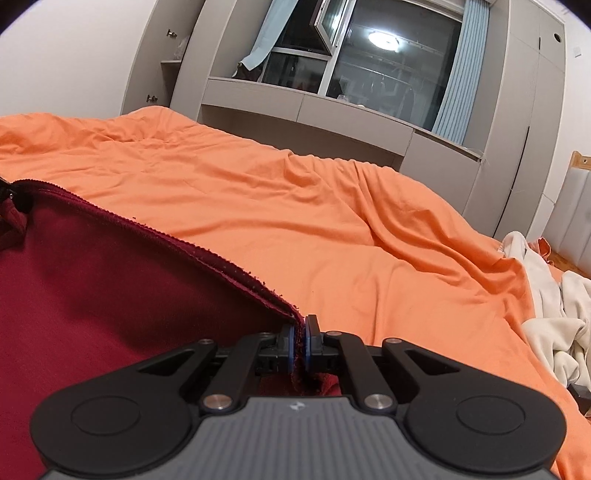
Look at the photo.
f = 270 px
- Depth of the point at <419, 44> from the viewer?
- Roughly 187 cm.
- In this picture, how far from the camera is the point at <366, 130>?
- Roughly 149 cm.
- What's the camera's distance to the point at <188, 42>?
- Roughly 148 cm.
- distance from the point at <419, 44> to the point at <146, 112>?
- Roughly 250 cm.
